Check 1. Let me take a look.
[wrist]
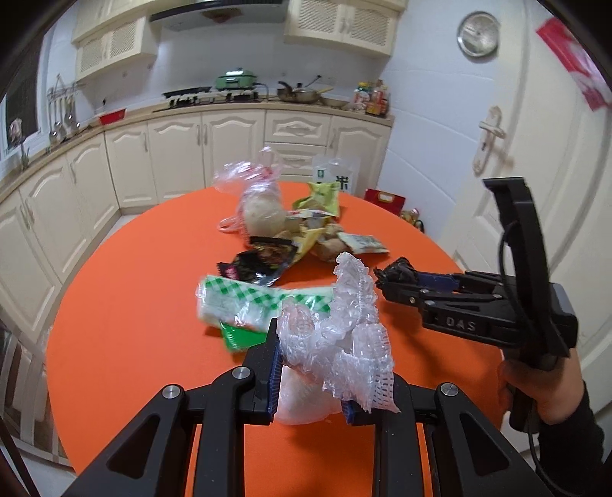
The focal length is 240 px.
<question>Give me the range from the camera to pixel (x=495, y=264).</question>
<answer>0.56m.</answer>
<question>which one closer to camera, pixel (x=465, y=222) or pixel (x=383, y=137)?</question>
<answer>Pixel (x=465, y=222).</answer>
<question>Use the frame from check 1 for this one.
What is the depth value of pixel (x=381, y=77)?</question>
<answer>1.44m.</answer>
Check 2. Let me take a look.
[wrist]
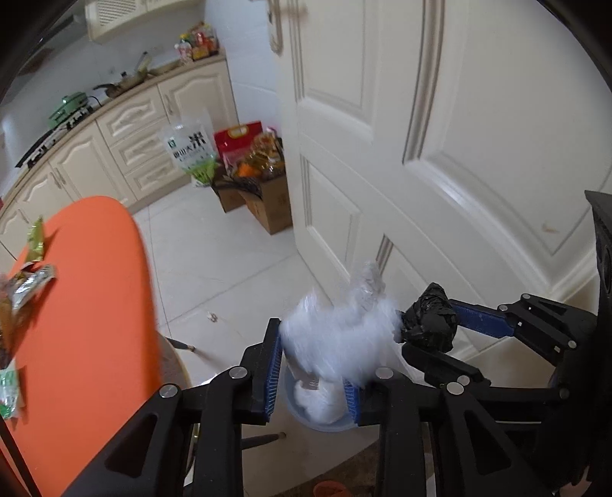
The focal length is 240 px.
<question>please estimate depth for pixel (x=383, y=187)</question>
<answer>0.33m.</answer>
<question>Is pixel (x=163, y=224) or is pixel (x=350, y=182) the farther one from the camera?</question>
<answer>Pixel (x=163, y=224).</answer>
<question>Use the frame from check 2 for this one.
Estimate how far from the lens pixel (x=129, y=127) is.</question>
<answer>0.89m.</answer>
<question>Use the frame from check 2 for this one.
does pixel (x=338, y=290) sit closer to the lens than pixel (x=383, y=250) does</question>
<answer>Nope.</answer>
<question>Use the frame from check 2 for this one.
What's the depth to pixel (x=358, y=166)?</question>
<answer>0.37m.</answer>
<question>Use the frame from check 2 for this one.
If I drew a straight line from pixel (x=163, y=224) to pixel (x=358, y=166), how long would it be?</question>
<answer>1.32m.</answer>
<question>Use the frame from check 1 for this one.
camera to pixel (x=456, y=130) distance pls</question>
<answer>0.86m.</answer>
